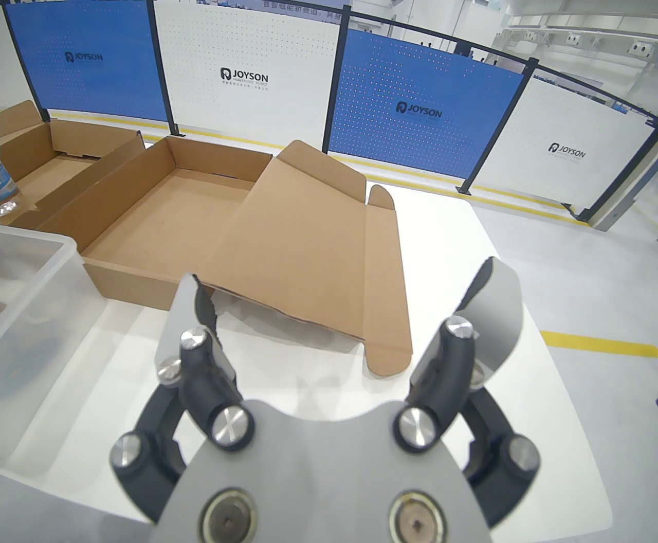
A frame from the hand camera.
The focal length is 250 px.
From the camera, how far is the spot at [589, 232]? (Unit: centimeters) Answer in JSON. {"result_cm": 228.1}
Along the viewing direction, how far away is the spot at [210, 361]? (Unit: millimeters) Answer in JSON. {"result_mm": 77}
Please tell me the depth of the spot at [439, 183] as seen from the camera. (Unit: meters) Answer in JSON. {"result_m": 2.436}
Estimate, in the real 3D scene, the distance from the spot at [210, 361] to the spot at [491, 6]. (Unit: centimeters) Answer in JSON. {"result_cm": 378.4}
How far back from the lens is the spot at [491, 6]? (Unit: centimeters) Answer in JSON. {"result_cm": 222.8}
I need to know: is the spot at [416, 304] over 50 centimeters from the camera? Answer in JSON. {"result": false}
